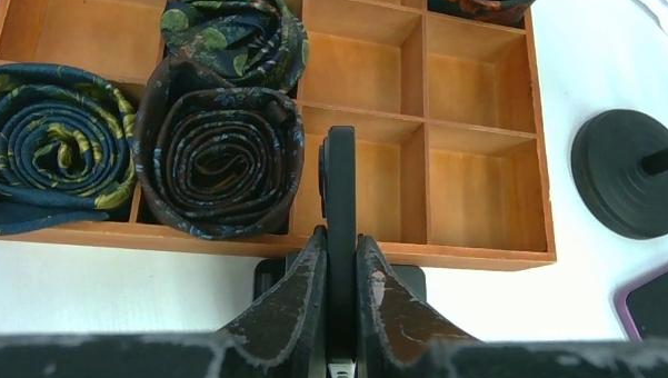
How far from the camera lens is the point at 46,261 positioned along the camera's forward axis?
28.1 centimetres

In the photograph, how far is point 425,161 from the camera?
303 mm

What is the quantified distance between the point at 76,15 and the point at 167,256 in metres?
0.174

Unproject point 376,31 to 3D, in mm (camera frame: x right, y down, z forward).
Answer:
(32, -117, 357)

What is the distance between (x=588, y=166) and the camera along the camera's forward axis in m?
0.375

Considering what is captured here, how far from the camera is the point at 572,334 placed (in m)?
0.345

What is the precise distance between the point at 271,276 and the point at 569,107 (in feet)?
0.950

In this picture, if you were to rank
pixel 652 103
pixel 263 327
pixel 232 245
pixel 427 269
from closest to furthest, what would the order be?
pixel 263 327 → pixel 232 245 → pixel 427 269 → pixel 652 103

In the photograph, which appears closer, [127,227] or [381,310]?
[381,310]

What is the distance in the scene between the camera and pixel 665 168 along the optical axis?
1.198 feet

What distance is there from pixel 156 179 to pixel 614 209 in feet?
1.093

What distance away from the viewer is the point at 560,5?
435mm

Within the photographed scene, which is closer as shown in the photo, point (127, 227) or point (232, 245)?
point (127, 227)

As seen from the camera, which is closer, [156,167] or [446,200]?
[156,167]

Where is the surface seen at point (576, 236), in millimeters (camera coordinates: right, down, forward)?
(190, 37, 369)

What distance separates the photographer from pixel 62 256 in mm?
283

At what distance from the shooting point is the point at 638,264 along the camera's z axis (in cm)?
37.6

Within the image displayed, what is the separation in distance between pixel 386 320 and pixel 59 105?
251 mm

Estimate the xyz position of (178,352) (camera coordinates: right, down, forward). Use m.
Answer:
(-0.011, 0.012, 0.034)

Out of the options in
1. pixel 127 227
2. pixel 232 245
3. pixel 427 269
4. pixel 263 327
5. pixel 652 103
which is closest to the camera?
pixel 263 327

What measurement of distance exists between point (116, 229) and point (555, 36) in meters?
0.389

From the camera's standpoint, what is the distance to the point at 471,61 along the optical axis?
38.7 cm

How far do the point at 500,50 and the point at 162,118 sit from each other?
0.260 metres
